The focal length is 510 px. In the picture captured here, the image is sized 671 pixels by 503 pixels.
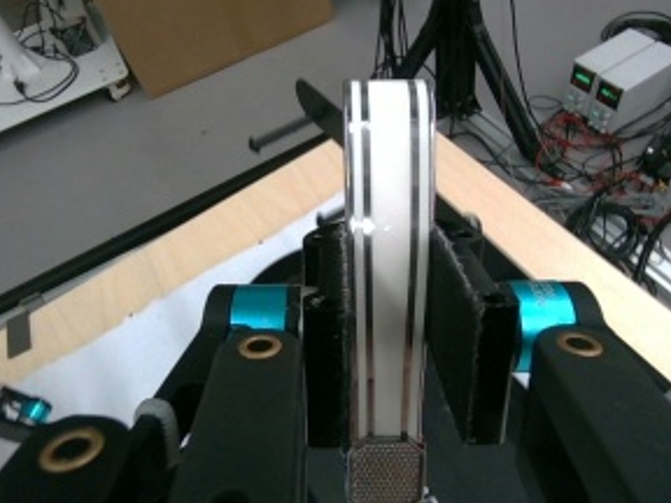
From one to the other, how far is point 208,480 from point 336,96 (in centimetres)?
161.1

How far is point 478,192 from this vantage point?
1.549ft

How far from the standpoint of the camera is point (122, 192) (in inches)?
58.16

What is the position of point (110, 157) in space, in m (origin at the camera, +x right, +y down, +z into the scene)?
(-0.705, -0.297, 1.583)

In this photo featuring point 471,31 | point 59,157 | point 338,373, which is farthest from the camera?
point 59,157

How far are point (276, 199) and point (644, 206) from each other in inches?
38.60

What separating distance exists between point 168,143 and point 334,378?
162.3 centimetres

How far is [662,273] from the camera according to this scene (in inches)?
40.96

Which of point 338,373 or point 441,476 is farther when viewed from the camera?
point 441,476

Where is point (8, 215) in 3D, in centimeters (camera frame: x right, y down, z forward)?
(-97.6, -10.8, 150.1)

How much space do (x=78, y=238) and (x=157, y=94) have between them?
2.015ft

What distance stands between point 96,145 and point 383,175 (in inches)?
68.85

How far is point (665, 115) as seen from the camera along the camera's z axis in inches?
50.76

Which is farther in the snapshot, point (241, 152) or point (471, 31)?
point (241, 152)

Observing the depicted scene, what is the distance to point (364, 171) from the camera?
9.6 centimetres

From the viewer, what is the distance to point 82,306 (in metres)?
0.470

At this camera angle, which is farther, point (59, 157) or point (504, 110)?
point (59, 157)

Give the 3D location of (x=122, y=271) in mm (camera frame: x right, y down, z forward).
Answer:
(-205, 19, 487)

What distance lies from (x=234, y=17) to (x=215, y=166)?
568 mm

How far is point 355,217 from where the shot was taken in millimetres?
96

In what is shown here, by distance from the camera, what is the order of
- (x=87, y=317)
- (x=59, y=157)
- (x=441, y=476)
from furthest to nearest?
(x=59, y=157)
(x=87, y=317)
(x=441, y=476)

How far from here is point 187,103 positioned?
1681 millimetres

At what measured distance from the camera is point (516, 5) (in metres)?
1.759
